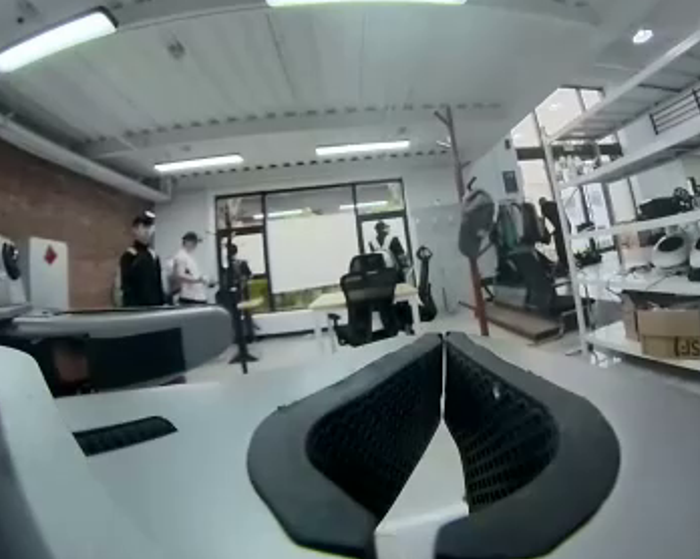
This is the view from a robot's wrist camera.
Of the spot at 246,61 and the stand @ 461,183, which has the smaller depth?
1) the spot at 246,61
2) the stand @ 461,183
2)
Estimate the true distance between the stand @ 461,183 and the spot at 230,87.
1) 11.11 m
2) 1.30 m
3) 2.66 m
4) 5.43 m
3)
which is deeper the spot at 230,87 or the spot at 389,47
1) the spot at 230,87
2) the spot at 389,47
1)
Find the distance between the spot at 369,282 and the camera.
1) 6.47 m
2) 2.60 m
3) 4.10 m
2)
